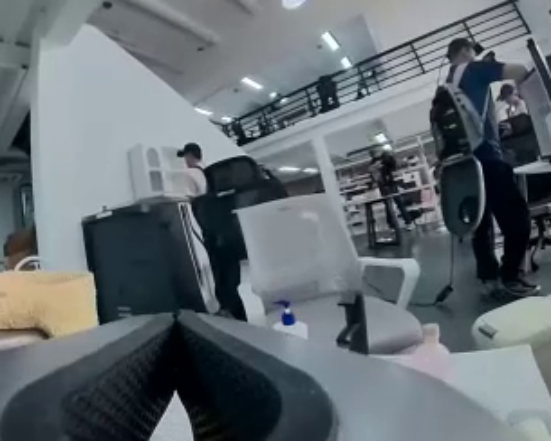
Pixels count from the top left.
<question>How far off is the dispenser at column 291, row 319 from the surface at column 125, row 35? Reply in plain English.</question>
<answer>~6.62 meters</answer>
<question>Estimate depth: the dispenser at column 291, row 319. Reply in plain English.</question>
<answer>Its depth is about 0.65 meters.</answer>
<question>How far is the surface at column 336, row 111 located from the surface at column 306, row 170? Reply in plain English.</question>
<answer>approx 1.45 meters</answer>
